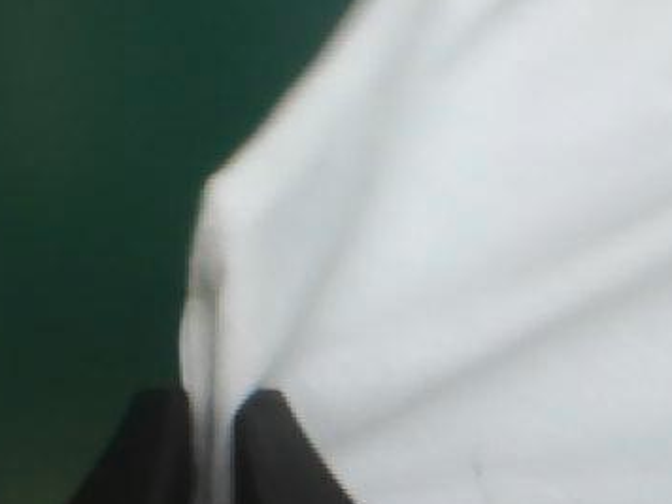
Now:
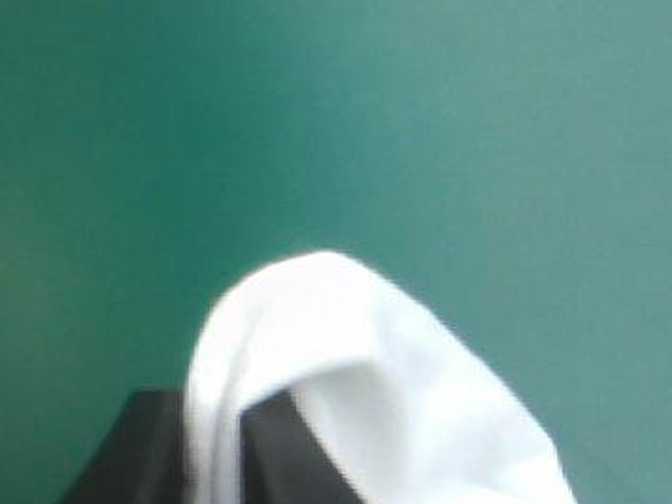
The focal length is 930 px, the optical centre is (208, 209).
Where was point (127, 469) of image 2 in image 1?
on the gripper
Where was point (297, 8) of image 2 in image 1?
out of view
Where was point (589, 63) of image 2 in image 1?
out of view
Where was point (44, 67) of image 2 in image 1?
out of view
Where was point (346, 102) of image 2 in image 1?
out of view
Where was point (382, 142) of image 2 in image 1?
out of view
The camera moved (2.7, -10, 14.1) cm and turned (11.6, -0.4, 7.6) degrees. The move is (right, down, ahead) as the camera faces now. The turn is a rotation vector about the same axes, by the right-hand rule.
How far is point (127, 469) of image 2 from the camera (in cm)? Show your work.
In image 1: it moves with the camera, so can't triangulate
Estimated depth ≈ 9.4 cm
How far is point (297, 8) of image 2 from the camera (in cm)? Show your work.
In image 1: out of view, so can't triangulate
Estimated depth ≈ 26.0 cm
